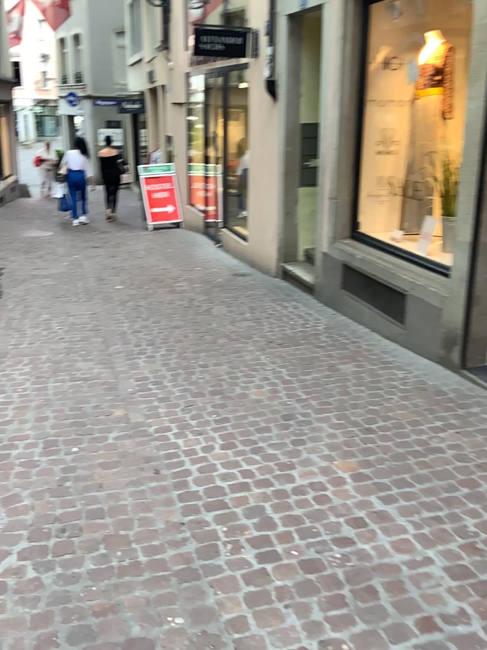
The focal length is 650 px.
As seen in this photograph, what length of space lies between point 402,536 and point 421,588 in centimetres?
31

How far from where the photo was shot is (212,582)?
7.77 feet

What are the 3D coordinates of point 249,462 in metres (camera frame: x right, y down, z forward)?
(0.03, 0.67, 3.22)

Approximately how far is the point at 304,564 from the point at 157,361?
2480 millimetres

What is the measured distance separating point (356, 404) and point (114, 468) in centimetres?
148

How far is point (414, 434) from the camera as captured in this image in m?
3.42

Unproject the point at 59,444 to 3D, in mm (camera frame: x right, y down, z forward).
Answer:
(-960, 620, 3447)

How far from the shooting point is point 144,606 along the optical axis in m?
2.25

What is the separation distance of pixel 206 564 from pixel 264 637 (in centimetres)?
43

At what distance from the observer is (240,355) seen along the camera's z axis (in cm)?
479

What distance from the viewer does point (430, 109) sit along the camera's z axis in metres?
4.61

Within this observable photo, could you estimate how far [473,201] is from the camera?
3.94m

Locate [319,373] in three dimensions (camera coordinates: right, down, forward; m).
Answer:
(0.52, 0.33, 4.39)

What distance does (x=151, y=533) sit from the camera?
8.75 feet

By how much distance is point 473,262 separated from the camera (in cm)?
405

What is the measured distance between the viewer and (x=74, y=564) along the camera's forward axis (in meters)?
2.48

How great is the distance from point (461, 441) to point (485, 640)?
4.55 ft

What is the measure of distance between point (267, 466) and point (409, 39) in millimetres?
3372
